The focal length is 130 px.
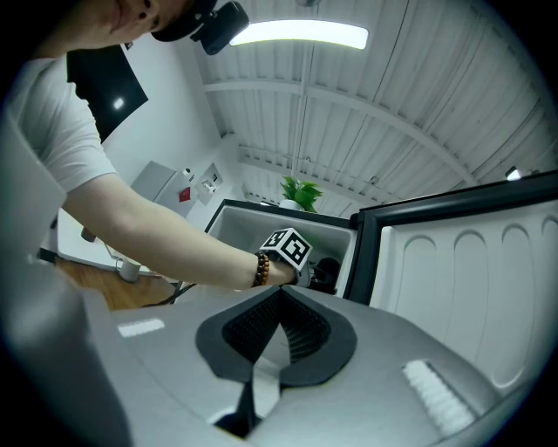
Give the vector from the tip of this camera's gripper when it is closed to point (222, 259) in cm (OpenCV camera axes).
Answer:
(-8.1, 0.7, 8.1)

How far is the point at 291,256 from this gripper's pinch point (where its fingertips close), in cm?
14.4

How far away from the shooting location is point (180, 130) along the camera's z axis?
1.31 metres

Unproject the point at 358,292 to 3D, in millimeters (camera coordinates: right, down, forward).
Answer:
(94, 87, 134)

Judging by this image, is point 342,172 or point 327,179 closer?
point 342,172

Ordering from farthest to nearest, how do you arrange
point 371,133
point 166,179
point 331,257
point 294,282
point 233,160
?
point 233,160, point 371,133, point 166,179, point 331,257, point 294,282

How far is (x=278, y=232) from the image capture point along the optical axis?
11.57 inches

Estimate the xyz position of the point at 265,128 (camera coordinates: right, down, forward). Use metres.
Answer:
(-0.254, -1.530, 1.929)

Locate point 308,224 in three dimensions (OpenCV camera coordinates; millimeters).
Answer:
(58, 9, 275)

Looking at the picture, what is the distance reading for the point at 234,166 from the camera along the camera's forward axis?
2.63m

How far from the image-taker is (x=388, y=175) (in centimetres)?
170.3

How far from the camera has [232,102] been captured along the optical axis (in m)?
1.61

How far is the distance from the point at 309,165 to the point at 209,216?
2151 millimetres

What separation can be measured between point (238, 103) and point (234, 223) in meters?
2.24

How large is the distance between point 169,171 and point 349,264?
5.360ft

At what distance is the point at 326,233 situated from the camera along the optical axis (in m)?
0.27

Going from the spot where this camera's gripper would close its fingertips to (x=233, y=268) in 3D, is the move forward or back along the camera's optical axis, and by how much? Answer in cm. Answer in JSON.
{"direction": "forward", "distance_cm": 8.7}

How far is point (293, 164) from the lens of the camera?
7.072 feet

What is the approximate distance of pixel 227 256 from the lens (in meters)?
0.19

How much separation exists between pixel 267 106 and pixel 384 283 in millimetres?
2276

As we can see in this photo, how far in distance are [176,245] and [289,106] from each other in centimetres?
207.0

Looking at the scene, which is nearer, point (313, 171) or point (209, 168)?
point (209, 168)

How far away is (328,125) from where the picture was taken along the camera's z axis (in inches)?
59.37

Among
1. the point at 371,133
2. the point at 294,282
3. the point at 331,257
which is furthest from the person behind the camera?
the point at 371,133

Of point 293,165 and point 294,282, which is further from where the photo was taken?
point 293,165

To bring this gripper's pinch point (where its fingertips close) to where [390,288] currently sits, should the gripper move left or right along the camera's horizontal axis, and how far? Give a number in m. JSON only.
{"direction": "right", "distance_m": 0.129}

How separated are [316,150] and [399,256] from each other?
87.97 inches
